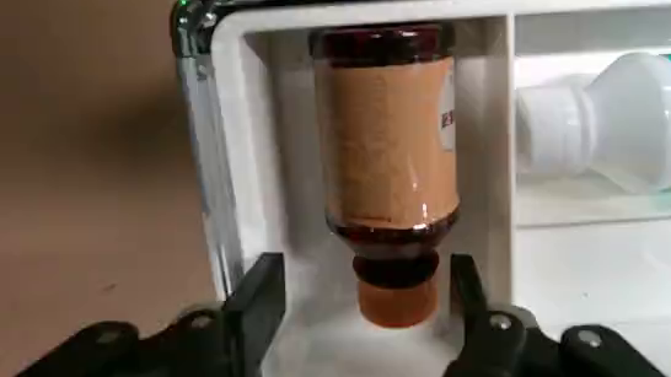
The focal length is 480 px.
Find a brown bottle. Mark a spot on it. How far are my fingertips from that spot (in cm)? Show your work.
Where the fingertips would meet: pixel (370, 275), depth ≈ 15.6 cm
Brown bottle: pixel (384, 77), depth ≈ 13.1 cm
Ahead = object depth − fingertip depth = 13.1 − 15.6 = -2.5 cm
Right of the fingertips ≈ 0.5 cm
Down from the fingertips ≈ -6.2 cm
Distance = √(ahead² + right² + down²) = √((-2.5)² + 0.5² + (-6.2)²) = 6.7 cm
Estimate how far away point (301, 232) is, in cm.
18.7
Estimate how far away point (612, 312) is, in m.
0.196
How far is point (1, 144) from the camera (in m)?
0.259
